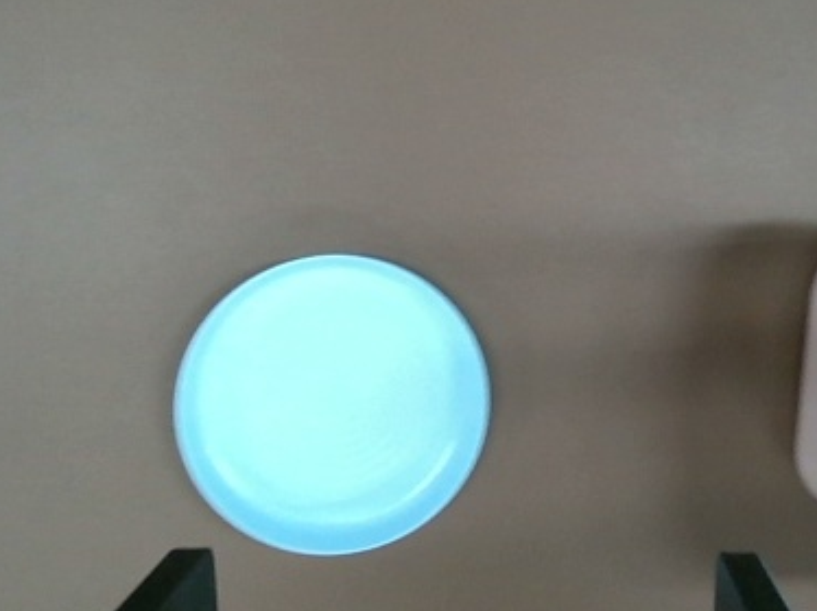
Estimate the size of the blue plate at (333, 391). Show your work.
Real span ≈ 18.7 cm
Edge pixels: (175, 404), (488, 404)
Span in pixels = 488 − 175 = 313 px
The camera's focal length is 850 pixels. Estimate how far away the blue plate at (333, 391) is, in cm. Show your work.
Distance from the camera = focal length × real span / span in pixels = 850 × 18.7 / 313 = 50.8 cm
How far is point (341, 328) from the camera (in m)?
0.523
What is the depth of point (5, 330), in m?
0.488
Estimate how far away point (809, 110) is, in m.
0.586
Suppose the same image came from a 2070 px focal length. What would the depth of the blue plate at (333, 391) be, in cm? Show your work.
Distance from the camera = focal length × real span / span in pixels = 2070 × 18.7 / 313 = 123.7 cm
